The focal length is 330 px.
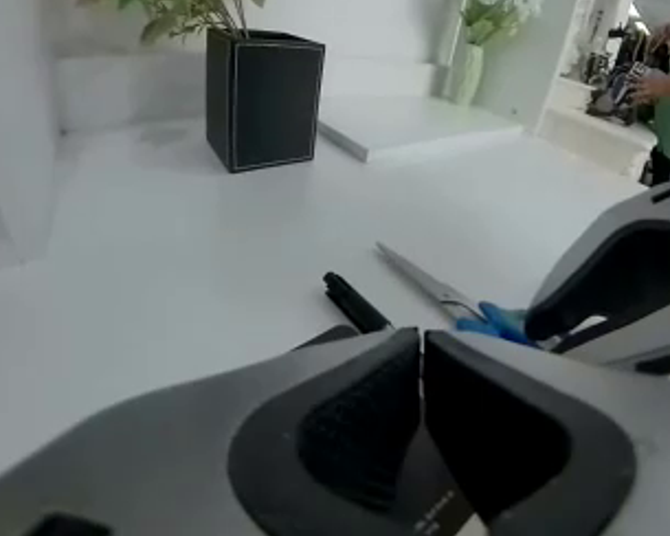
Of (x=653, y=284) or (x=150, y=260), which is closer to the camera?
(x=653, y=284)

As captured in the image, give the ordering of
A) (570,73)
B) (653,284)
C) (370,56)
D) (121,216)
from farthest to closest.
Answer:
(570,73) > (370,56) > (121,216) > (653,284)

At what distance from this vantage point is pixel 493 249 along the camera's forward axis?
9.66 inches

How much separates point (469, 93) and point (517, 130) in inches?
4.96

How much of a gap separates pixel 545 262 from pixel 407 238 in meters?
0.12

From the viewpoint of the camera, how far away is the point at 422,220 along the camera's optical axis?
0.878ft

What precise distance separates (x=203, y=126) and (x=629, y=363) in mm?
436

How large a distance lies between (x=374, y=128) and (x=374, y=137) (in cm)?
3.1

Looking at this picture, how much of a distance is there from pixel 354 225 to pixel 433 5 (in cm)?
53.2

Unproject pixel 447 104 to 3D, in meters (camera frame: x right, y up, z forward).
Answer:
(0.207, 0.309, 0.552)

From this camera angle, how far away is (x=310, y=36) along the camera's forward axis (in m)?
0.41

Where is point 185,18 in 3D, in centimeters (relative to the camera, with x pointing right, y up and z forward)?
(-14.9, 20.9, 24.3)

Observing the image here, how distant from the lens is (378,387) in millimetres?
91

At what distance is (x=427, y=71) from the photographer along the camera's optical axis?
1.815ft

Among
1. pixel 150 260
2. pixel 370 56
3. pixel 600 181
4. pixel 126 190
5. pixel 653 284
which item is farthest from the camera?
pixel 370 56

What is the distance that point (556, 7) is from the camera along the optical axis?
0.36 metres

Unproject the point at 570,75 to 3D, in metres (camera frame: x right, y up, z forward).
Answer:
(0.915, 0.725, 0.932)

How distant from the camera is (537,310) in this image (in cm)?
15.5

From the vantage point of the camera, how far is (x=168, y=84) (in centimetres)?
34.8

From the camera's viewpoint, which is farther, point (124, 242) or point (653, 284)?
point (124, 242)

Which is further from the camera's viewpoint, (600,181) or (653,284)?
(600,181)

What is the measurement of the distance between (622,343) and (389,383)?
102 millimetres

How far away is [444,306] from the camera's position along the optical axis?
0.654 ft
